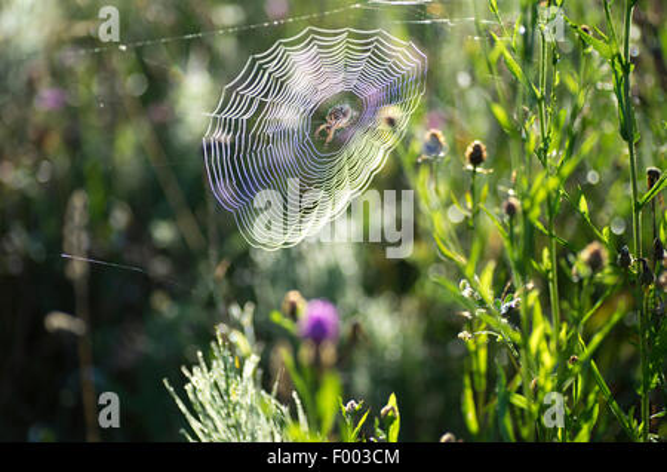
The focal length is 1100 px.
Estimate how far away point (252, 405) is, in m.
0.912
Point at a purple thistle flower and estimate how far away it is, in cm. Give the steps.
Location: (319, 322)
Edge pixels: (316, 343), (322, 300)
Size in the image = sqrt((322 - 316)**2 + (343 - 300)**2) = 43 px
Actual size ~ 3.7 cm
Distance = focal length * actual size / size in the image = 1100 * 3.7 / 43 = 94.7 cm
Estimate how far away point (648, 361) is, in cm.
86.9
